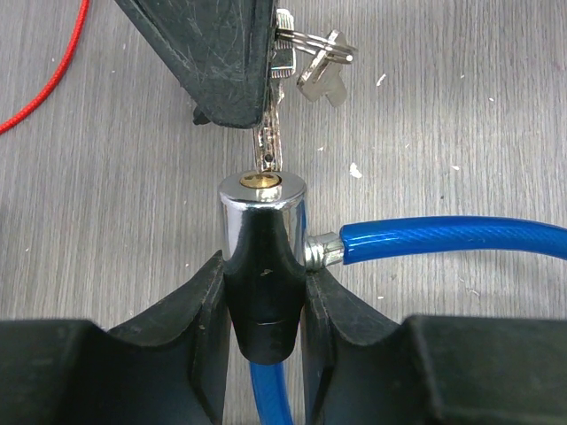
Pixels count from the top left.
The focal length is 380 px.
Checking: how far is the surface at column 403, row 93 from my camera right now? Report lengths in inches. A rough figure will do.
Approx. 10 in.
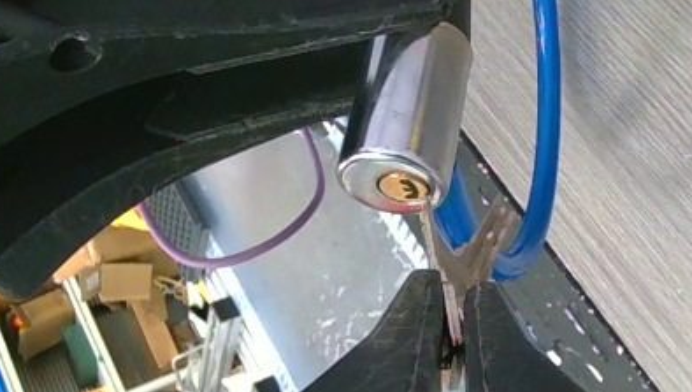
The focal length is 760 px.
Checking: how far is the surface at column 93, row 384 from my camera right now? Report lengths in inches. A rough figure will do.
Approx. 158 in.
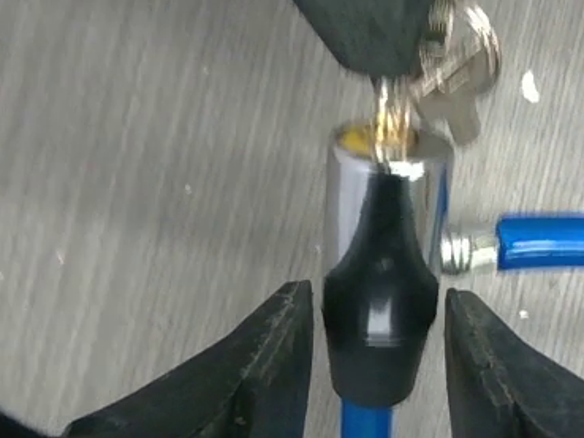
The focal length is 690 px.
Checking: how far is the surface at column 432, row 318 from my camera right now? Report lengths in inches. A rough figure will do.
Approx. 5 in.
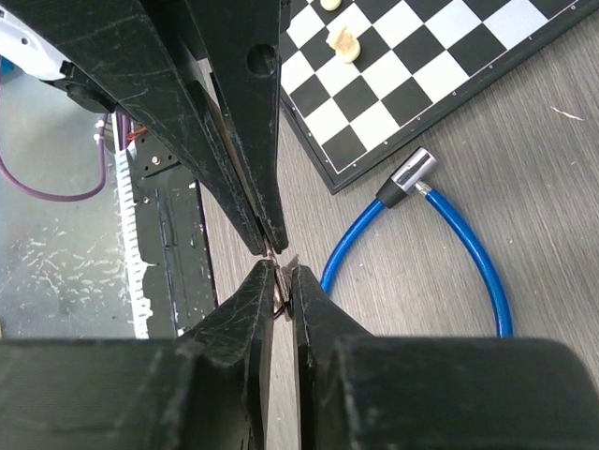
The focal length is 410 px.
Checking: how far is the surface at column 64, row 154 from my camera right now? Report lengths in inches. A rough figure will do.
Approx. 24 in.
